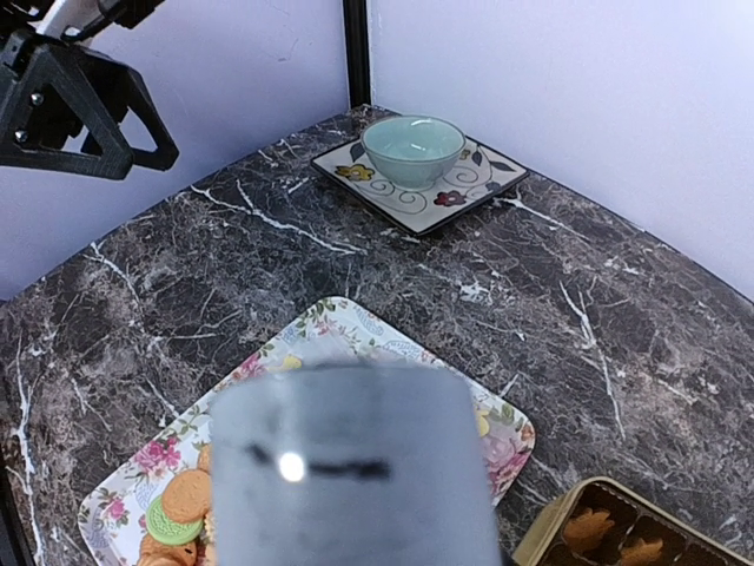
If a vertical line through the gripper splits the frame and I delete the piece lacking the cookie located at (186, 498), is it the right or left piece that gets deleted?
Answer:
right
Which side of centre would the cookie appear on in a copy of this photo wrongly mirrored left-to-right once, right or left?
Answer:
right
